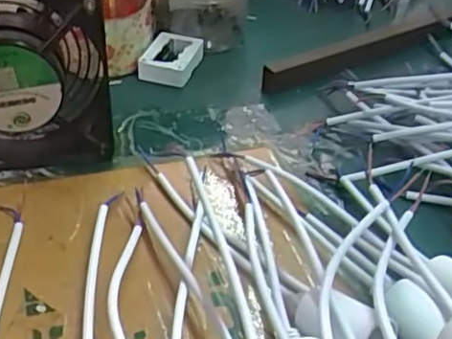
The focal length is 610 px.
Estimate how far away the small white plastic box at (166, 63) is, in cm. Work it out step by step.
Edge pixels: (142, 54), (198, 65)
Real size ≈ 4.9 cm
Apparent size = √((198 - 142)² + (65 - 54)²) = 57 px
Depth = focal length × real size / apparent size = 610 × 4.9 / 57 = 52.4 cm
